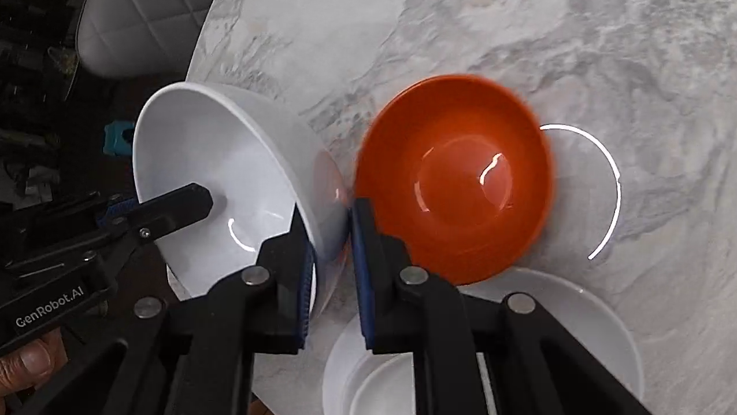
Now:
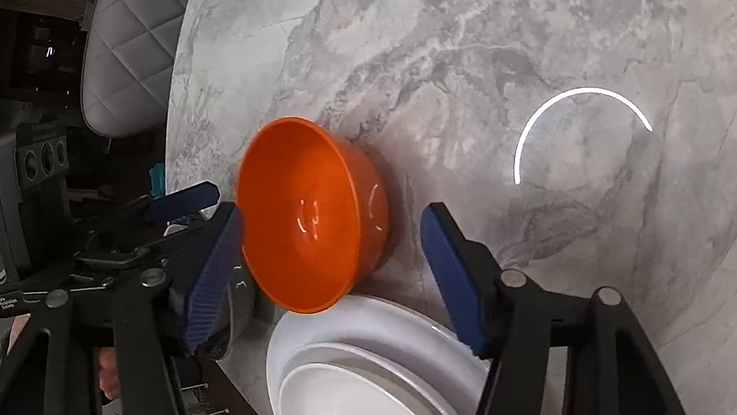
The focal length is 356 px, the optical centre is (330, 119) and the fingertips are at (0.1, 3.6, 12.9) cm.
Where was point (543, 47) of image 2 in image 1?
[662, 68]
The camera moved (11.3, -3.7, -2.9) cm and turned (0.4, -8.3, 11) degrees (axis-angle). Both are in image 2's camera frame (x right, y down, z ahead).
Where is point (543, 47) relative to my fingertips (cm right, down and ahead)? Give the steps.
In image 1: (662, 68)
Lens distortion: too large to triangulate
Depth ≈ 14.4 cm
Right of the camera ≈ 10.1 cm
Down from the camera ≈ -3.4 cm
Offset = (right, down, depth) - fingertips = (10.1, -3.4, 14.4) - (0.1, 3.6, 12.9) = (10.0, -7.0, 1.5) cm
Is that point where the fingertips would close? no
